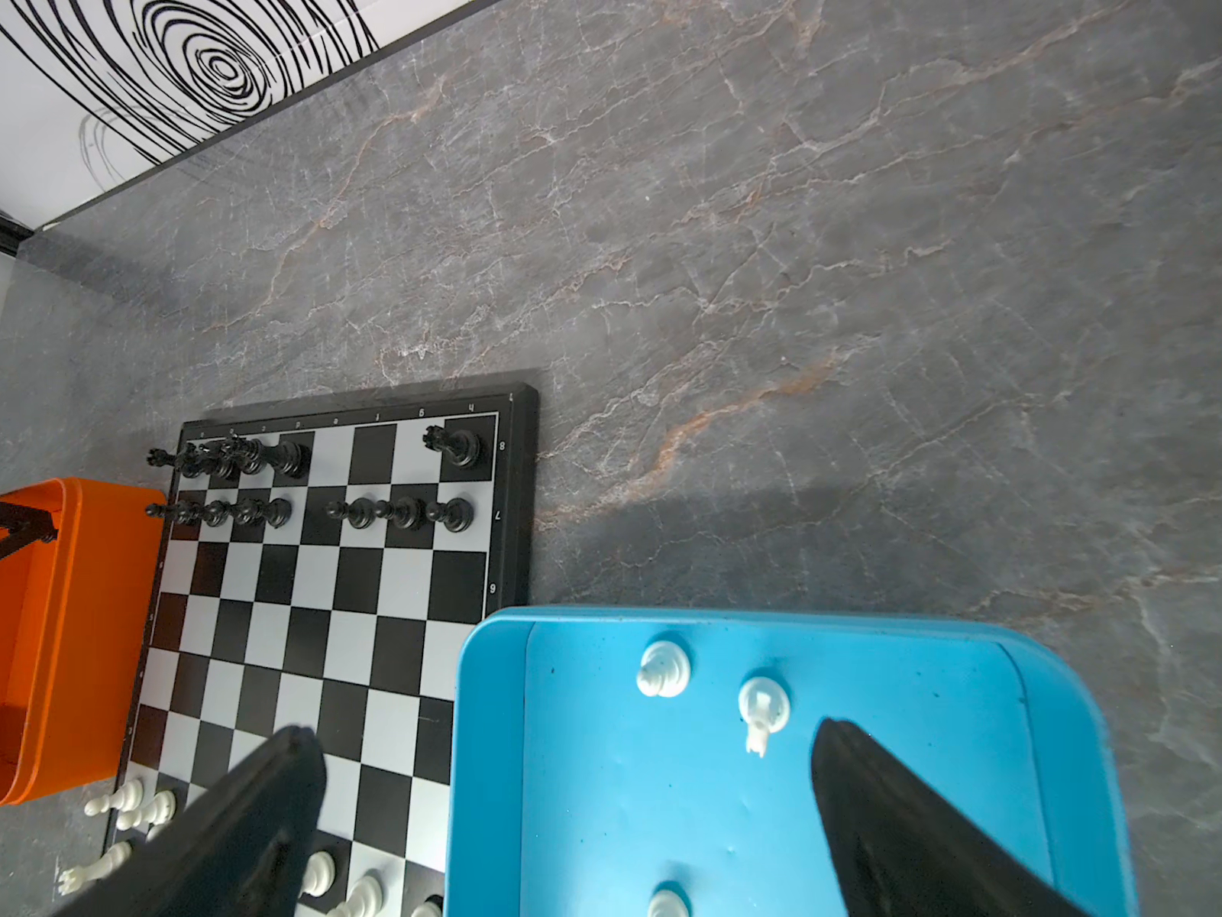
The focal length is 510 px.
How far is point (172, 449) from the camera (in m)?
0.39
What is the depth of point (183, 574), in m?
0.33
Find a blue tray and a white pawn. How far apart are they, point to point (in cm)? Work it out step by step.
Blue tray: pixel (614, 794), depth ≈ 21.0 cm
White pawn: pixel (665, 670), depth ≈ 19.1 cm
Gap across the image ≈ 5.7 cm
Depth gap = 21.0 − 19.1 = 1.9 cm
Total distance = √(gap across the image² + depth gap²) = √(5.7² + 1.9²) = 6.0 cm
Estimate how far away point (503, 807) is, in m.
0.21
